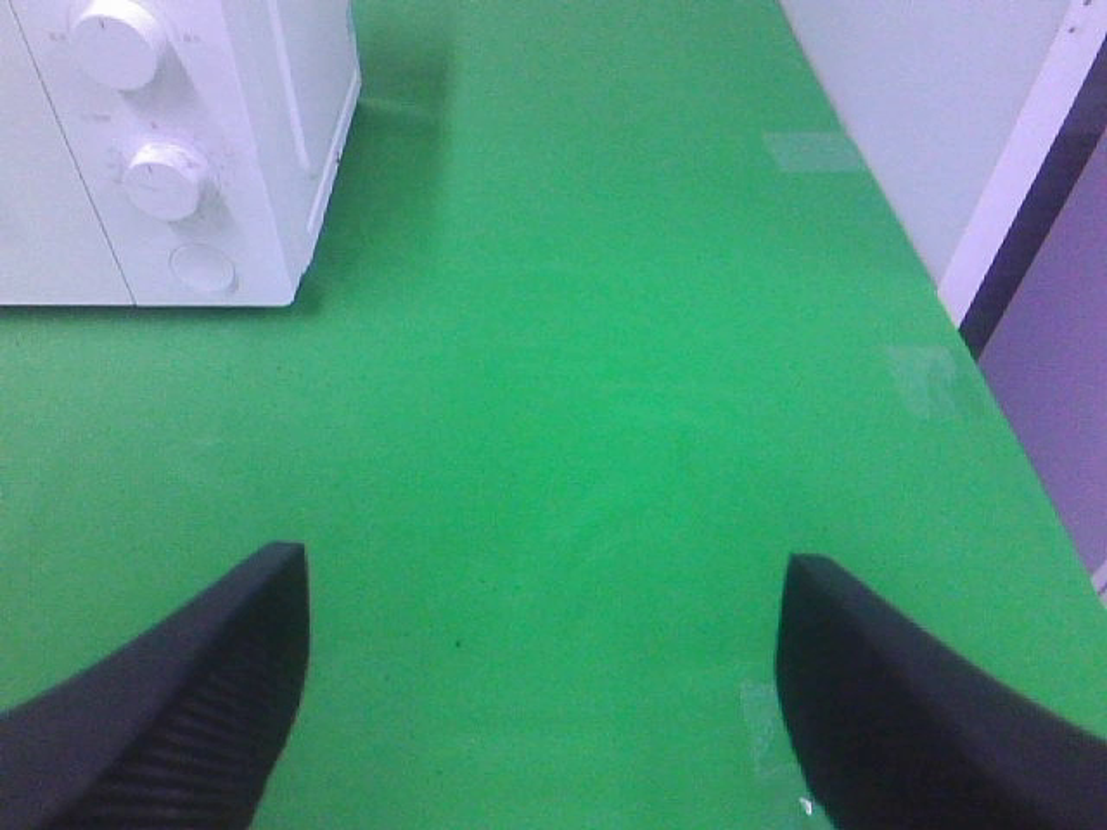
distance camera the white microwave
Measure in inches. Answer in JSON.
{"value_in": 16.9}
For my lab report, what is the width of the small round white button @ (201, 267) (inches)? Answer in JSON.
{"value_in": 1.3}
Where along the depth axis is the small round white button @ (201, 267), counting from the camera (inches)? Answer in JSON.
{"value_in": 19.3}
